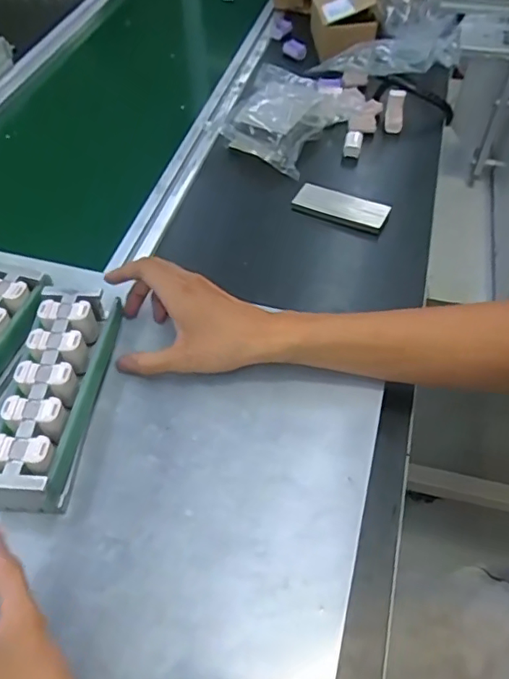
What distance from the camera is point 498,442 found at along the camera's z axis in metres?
1.255

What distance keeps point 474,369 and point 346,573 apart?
182 mm

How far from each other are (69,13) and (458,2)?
31.54 inches

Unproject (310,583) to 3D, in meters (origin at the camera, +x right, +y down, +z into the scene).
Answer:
(0.037, 0.166, 0.361)

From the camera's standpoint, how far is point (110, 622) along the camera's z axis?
341mm

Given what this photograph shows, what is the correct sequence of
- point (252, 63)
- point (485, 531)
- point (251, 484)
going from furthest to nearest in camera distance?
point (485, 531), point (252, 63), point (251, 484)

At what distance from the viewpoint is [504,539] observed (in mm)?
1185

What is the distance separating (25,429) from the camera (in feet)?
1.257

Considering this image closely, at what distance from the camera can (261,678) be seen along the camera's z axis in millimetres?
327

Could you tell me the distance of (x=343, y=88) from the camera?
814 mm

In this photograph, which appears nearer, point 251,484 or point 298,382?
point 251,484

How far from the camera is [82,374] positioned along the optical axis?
44.9cm

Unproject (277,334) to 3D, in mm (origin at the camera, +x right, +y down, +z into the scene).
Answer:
(17, -3, 433)

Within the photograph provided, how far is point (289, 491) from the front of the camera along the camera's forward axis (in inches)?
15.97

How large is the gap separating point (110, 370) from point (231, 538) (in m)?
0.180

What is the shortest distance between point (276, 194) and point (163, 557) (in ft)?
1.471

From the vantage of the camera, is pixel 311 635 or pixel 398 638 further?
pixel 398 638

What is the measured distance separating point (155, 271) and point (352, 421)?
8.23 inches

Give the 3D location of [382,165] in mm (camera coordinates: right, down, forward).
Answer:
(164, -224, 718)

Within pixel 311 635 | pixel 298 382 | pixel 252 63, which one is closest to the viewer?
pixel 311 635

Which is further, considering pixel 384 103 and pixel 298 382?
pixel 384 103

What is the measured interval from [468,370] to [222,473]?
0.206 meters

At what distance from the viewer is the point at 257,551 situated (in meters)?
0.376
